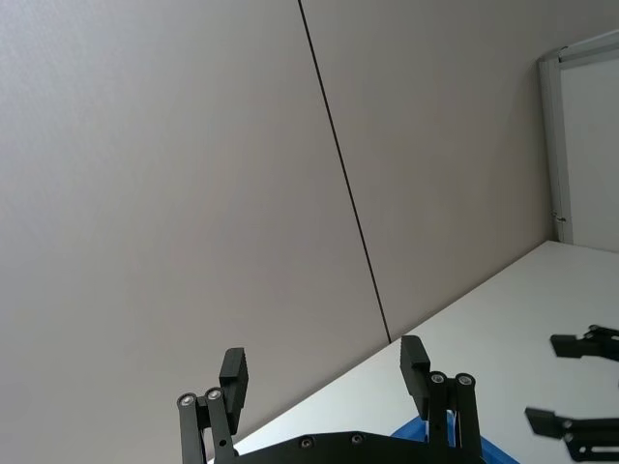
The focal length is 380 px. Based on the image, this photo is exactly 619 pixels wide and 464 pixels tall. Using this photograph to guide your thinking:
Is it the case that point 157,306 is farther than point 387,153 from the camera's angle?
No

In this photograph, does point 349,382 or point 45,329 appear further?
point 349,382

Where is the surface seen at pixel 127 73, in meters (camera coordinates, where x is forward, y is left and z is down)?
(0.397, 0.193, -0.160)

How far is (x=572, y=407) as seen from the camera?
1.390ft

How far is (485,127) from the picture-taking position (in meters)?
0.64

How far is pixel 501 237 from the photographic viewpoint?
70.6 centimetres

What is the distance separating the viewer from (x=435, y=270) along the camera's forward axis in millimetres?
642

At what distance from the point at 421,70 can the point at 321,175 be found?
8.97 inches

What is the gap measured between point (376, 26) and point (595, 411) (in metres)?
0.54

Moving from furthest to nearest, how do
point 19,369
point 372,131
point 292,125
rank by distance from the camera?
point 372,131, point 292,125, point 19,369

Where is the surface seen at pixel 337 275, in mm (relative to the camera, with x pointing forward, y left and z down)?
(551, -37, 70)

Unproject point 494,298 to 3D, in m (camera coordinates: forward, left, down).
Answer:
(0.645, -0.313, 0.123)

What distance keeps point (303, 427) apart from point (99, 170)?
0.40 m

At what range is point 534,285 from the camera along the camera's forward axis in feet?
2.12

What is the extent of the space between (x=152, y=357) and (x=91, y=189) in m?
0.20

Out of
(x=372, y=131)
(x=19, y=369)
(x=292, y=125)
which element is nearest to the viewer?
(x=19, y=369)

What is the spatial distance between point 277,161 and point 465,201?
1.150ft

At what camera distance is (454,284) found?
668 mm

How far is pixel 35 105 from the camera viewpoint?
36.4 cm

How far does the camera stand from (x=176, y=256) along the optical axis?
444 mm

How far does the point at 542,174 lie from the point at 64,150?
777mm

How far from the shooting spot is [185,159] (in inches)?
17.11

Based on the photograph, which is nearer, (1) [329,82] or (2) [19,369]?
(2) [19,369]
